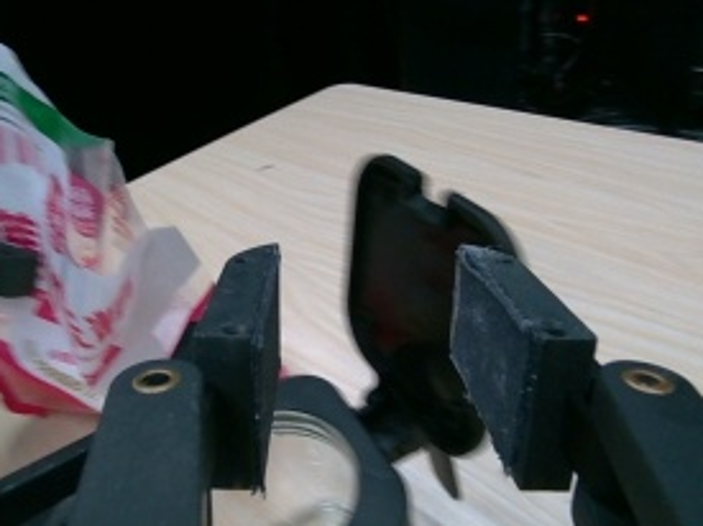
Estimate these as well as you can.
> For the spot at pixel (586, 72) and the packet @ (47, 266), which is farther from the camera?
The spot at pixel (586, 72)
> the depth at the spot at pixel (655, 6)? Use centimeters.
Around 157.6 centimeters
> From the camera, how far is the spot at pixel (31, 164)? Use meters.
Around 0.206 meters
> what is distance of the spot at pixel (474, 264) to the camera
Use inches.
Around 3.7 inches
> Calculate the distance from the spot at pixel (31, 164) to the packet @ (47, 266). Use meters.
Around 0.044 meters
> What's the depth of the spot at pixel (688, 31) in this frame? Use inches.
Around 59.1 inches
